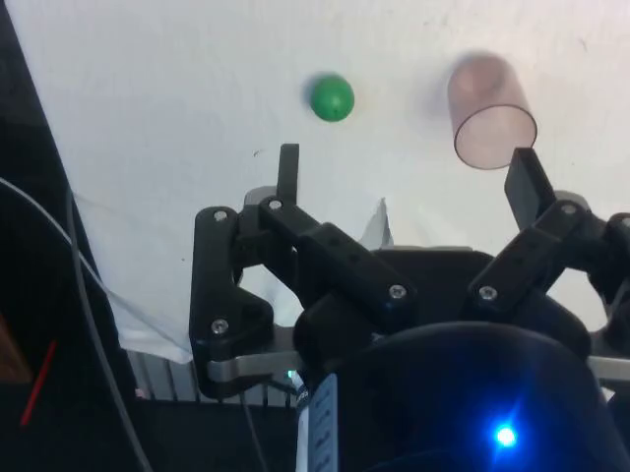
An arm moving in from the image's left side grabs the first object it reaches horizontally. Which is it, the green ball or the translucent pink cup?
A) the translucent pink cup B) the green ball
B)
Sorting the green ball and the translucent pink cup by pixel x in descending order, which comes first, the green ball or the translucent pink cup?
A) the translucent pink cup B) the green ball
A)
